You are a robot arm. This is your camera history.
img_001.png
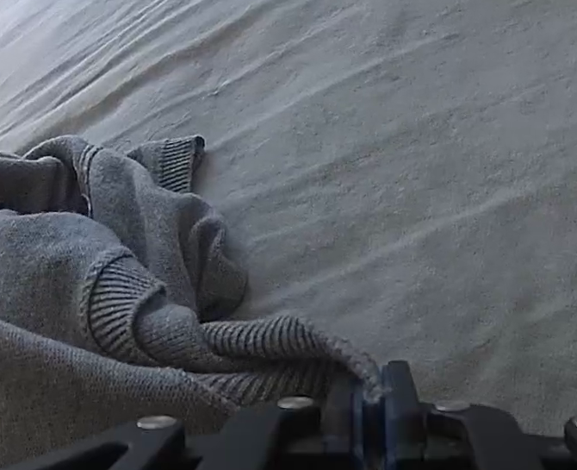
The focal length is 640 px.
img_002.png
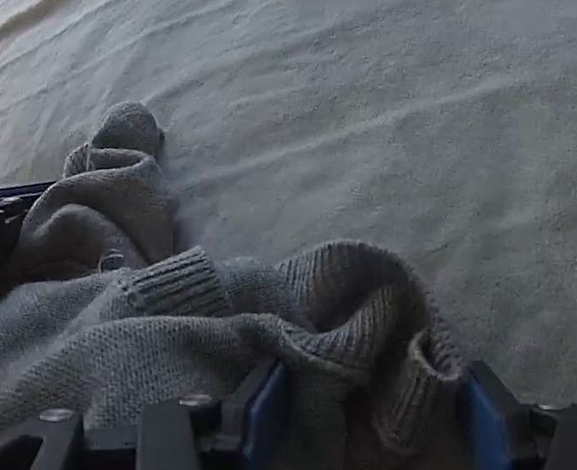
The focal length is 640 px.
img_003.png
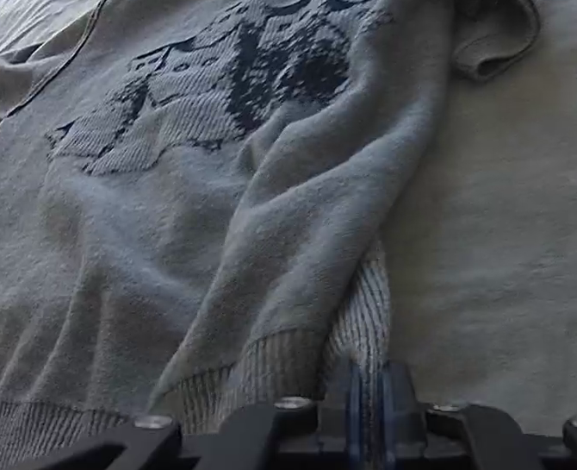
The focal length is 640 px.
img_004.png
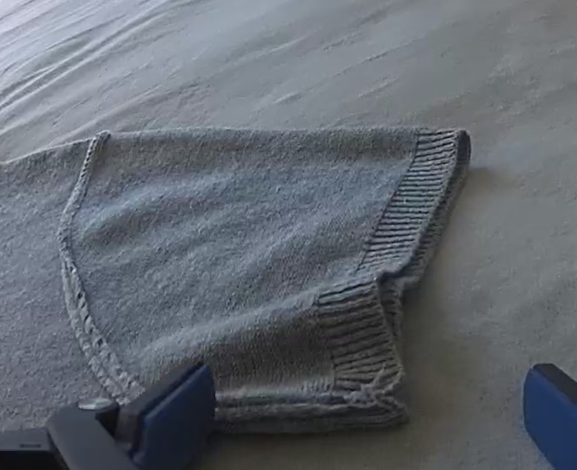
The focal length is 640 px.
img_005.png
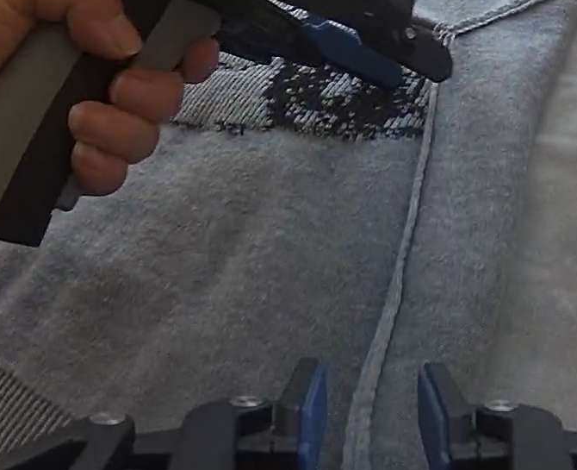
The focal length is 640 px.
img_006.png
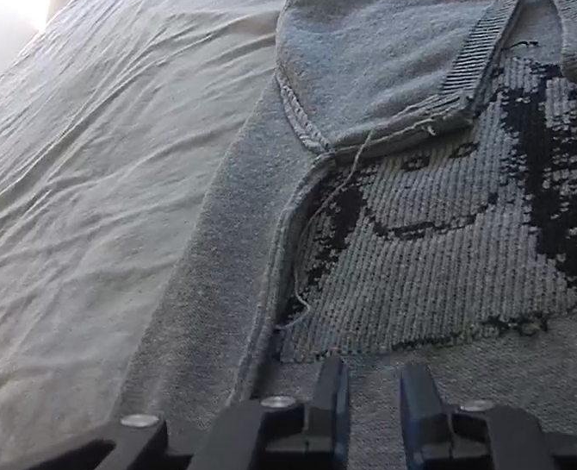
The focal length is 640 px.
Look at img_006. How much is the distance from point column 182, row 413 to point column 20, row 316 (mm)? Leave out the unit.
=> 194
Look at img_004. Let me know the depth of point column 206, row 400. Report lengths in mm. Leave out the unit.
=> 131
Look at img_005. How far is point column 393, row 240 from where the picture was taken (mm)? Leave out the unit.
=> 248
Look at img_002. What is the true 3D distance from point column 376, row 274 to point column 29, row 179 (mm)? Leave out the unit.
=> 237
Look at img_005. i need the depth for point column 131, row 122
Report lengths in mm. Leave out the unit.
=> 206
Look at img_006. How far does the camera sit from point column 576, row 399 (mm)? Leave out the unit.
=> 149
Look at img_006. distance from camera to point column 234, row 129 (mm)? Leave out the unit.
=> 394
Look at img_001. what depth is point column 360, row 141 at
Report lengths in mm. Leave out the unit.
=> 285
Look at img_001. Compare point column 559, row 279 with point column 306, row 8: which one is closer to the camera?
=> point column 559, row 279
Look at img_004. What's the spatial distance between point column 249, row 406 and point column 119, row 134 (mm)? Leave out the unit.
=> 199
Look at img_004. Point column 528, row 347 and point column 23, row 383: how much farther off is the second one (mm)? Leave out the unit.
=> 53
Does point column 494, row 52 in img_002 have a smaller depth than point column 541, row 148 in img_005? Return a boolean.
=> true
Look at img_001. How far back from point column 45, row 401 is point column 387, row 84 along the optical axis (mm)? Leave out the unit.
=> 140
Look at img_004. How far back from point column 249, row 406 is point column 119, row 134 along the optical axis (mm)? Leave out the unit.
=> 156
